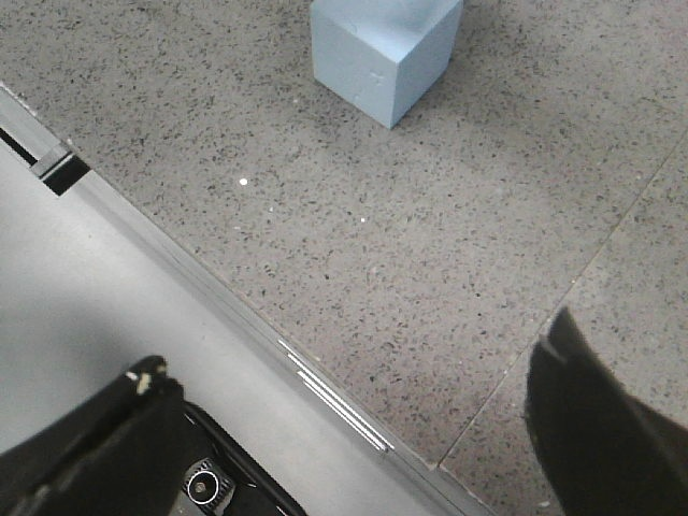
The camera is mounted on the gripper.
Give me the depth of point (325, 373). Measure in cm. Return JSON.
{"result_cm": 26.7}

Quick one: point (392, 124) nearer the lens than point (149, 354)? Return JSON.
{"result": true}

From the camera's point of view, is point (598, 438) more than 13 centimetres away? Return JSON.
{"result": false}

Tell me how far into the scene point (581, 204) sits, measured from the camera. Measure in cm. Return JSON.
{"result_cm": 30.1}

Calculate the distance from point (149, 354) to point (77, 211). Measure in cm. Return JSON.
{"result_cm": 40.9}

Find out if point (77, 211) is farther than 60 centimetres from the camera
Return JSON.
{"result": true}

